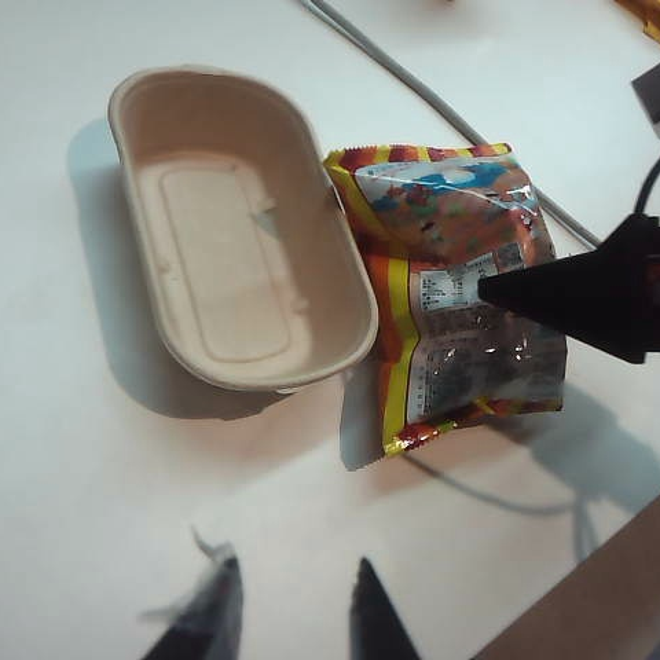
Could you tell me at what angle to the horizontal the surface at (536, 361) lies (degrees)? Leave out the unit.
45
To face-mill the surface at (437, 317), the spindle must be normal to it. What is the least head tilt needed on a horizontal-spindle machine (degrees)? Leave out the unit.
44
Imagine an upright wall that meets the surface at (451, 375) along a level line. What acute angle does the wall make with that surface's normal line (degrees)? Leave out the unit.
37
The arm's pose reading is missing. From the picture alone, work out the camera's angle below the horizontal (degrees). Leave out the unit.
56
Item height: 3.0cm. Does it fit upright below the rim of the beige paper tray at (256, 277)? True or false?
true
